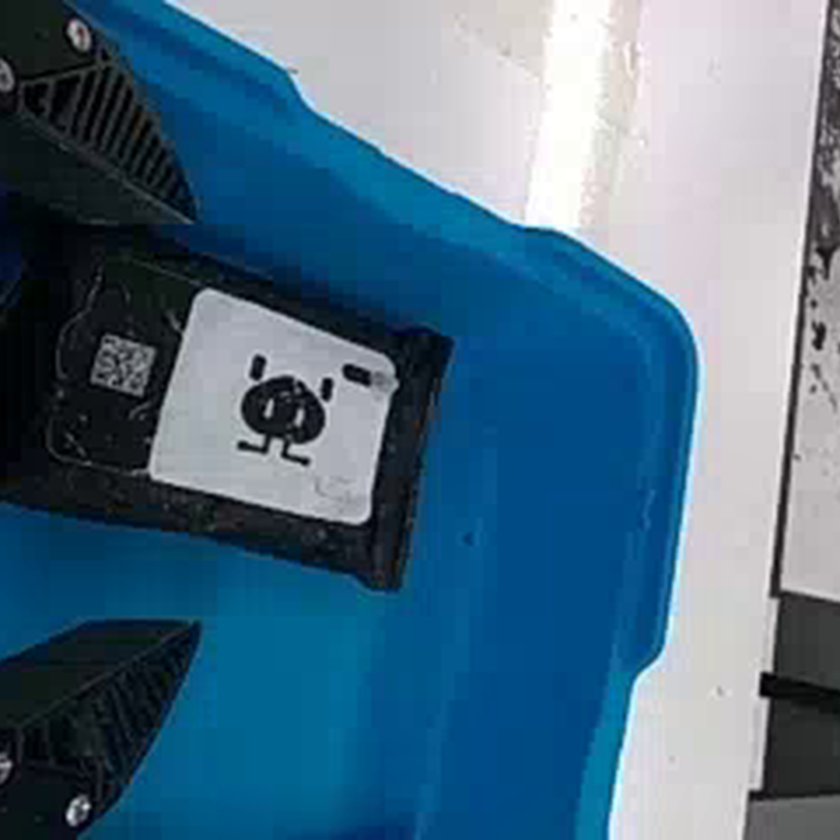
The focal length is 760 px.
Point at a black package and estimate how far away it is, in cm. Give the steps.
Pixel: (204, 407)
Endpoints: (178, 528), (228, 267)
Span in pixels = sqrt((228 - 178)^2 + (528 - 267)^2) = 266 px
Actual span: about 7.6 cm
Depth = focal length * actual span / span in pixels = 760 * 7.6 / 266 = 21.7 cm
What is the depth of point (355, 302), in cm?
25.7
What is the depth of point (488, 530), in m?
0.286
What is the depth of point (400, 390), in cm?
25.2
